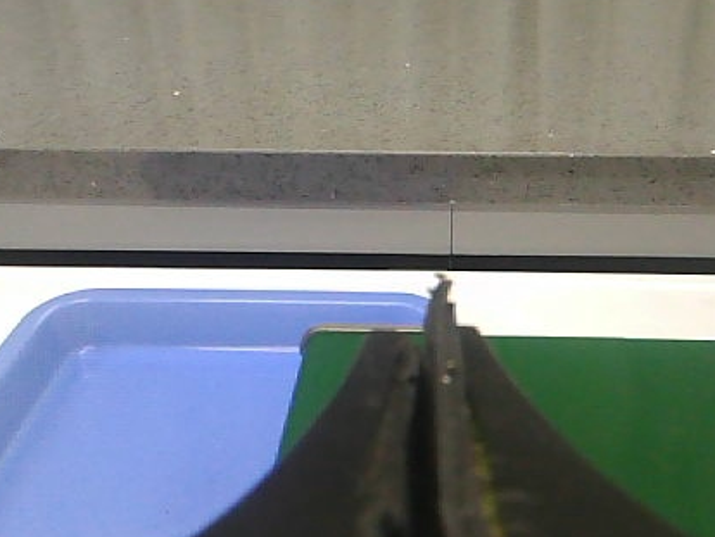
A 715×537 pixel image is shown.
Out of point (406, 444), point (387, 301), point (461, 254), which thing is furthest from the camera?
point (461, 254)

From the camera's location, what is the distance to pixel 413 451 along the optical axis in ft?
0.312

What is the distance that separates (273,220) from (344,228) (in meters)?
0.051

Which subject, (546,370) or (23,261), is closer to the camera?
(546,370)

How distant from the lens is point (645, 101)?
64.6 cm

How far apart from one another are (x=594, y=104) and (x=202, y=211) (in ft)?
1.014

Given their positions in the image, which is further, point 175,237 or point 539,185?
point 175,237

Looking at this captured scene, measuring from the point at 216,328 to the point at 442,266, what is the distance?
17.6 cm

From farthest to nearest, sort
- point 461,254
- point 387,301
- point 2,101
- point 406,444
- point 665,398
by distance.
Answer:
point 2,101 > point 461,254 > point 387,301 > point 665,398 > point 406,444

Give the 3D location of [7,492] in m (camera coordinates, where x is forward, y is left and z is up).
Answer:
(0.456, 0.174, -0.111)

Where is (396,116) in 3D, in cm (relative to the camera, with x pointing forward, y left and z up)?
(63.3, -2.9, 11.5)

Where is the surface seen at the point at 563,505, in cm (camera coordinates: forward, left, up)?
(7.1, -1.7, -1.9)

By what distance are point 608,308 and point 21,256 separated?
42.9 cm

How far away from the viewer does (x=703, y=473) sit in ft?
1.151

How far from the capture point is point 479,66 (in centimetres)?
73.5

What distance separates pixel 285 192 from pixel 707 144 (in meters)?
0.296

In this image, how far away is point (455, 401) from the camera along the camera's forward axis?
0.092 metres

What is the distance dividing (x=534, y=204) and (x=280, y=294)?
0.188 meters

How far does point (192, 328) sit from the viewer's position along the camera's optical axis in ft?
1.791

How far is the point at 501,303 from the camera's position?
1.912 feet

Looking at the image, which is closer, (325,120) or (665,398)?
(665,398)

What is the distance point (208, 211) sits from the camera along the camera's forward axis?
0.617 m

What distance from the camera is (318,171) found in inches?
23.13
